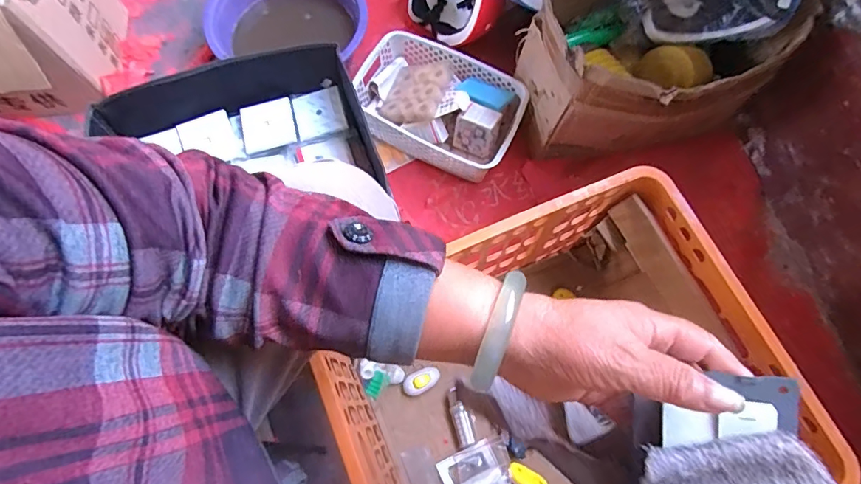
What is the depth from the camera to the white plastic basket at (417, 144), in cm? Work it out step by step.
Opposite edges: (359, 68), (513, 139)
Actual span parallel to the image plane ≈ 31.3 cm
Span in pixels = √((513 - 359)² + (139 - 68)²) = 170 px
Focal length ≈ 470 px
Depth = focal length · actual span / span in pixels = 470 · 31.3 / 170 = 86.5 cm
